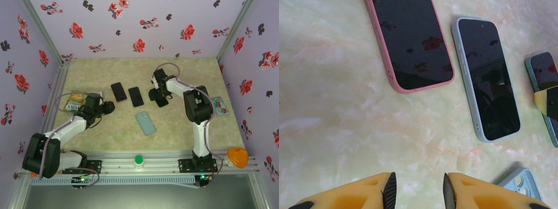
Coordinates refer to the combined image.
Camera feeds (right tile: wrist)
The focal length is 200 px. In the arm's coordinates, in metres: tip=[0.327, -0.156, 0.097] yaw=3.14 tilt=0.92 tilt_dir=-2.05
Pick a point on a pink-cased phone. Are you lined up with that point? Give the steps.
Pink-cased phone: at (407, 34)
Going straight down, the gripper lands at: (368, 166)
Gap right in the picture ≈ 0.026 m
Gap up in the picture ≈ 0.123 m
Picture right, in the arm's axes = (cos(yaw), sin(yaw)) = (cos(3.14), sin(3.14)) = (-1.000, 0.002)
Picture up, in the arm's axes = (-sin(yaw), cos(yaw)) = (-0.002, -1.000)
Move = gap right · picture right + gap up · picture up = 0.026 · (-1.000, 0.002) + 0.123 · (-0.002, -1.000) = (-0.026, -0.123) m
New position = tip + move = (0.327, -0.156) + (-0.026, -0.123) = (0.301, -0.279) m
Distance to move = √((-0.026)² + (-0.123)²) = 0.126 m
Lined up (within 0.02 m)? 0.126 ≥ 0.02, so no
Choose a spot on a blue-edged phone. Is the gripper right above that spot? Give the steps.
Blue-edged phone: at (487, 80)
Going straight down, the gripper lands at: (368, 166)
Gap right in the picture ≈ 0.133 m
Gap up in the picture ≈ 0.098 m
Picture right, in the arm's axes = (cos(yaw), sin(yaw)) = (cos(3.14), sin(3.14)) = (-1.000, 0.002)
Picture up, in the arm's axes = (-sin(yaw), cos(yaw)) = (-0.002, -1.000)
Move = gap right · picture right + gap up · picture up = 0.133 · (-1.000, 0.002) + 0.098 · (-0.002, -1.000) = (-0.133, -0.098) m
New position = tip + move = (0.327, -0.156) + (-0.133, -0.098) = (0.194, -0.254) m
Distance to move = √((-0.133)² + (-0.098)²) = 0.165 m
Lined up (within 0.02 m)? 0.165 ≥ 0.02, so no
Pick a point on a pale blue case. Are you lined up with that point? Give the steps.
Pale blue case: at (521, 182)
Going straight down, the gripper lands at: (368, 166)
Gap right in the picture ≈ 0.196 m
Gap up in the picture ≈ -0.020 m
Picture right, in the arm's axes = (cos(yaw), sin(yaw)) = (cos(3.14), sin(3.14)) = (-1.000, 0.002)
Picture up, in the arm's axes = (-sin(yaw), cos(yaw)) = (-0.002, -1.000)
Move = gap right · picture right + gap up · picture up = 0.196 · (-1.000, 0.002) + (-0.020) · (-0.002, -1.000) = (-0.196, 0.020) m
New position = tip + move = (0.327, -0.156) + (-0.196, 0.020) = (0.131, -0.136) m
Distance to move = √((-0.196)² + 0.020²) = 0.197 m
Lined up (within 0.02 m)? 0.197 ≥ 0.02, so no
